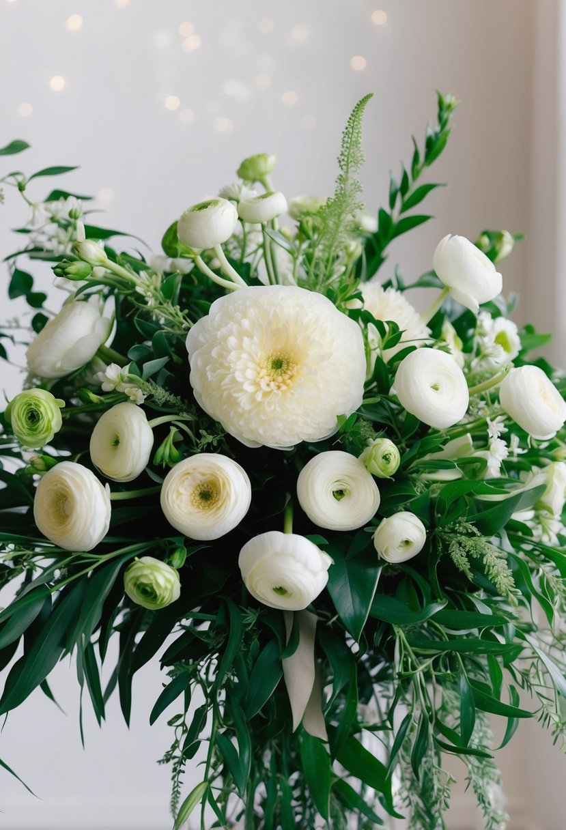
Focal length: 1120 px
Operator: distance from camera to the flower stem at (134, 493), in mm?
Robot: 683 millimetres.
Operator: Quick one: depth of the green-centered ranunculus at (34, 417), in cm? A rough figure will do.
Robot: 66 centimetres.
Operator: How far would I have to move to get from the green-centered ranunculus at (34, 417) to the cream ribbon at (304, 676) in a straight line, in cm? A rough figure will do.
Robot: 22 centimetres.
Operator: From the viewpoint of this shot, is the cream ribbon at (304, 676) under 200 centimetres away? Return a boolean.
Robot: True
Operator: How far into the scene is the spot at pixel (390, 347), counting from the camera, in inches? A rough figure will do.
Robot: 28 inches.
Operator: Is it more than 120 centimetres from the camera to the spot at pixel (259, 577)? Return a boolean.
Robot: False
